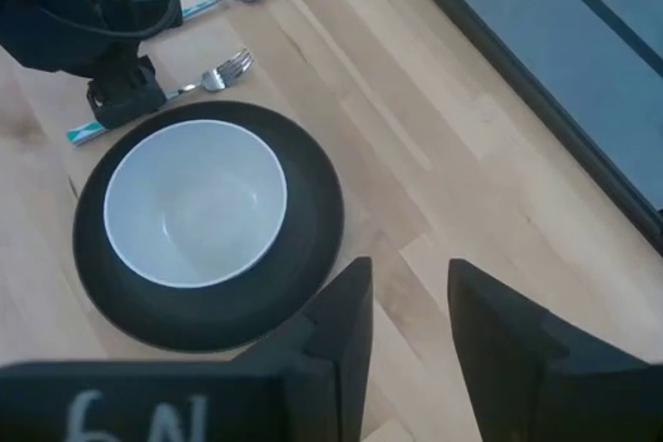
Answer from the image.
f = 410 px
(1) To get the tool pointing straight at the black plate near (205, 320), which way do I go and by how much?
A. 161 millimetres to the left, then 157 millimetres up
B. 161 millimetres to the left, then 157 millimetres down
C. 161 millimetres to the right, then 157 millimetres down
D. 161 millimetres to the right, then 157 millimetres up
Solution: B
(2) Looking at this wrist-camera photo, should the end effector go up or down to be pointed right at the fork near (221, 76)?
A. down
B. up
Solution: B
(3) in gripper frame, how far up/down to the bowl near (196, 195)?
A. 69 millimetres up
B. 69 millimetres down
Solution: B
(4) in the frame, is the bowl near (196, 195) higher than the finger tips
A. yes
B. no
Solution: A
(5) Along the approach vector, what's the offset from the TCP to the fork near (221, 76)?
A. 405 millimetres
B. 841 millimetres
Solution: A
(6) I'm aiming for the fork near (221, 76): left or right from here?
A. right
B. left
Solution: B
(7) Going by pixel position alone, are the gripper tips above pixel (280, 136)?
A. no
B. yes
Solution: A
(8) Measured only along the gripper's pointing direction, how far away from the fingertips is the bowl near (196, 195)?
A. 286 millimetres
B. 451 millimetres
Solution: A
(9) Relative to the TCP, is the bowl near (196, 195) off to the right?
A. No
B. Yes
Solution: A
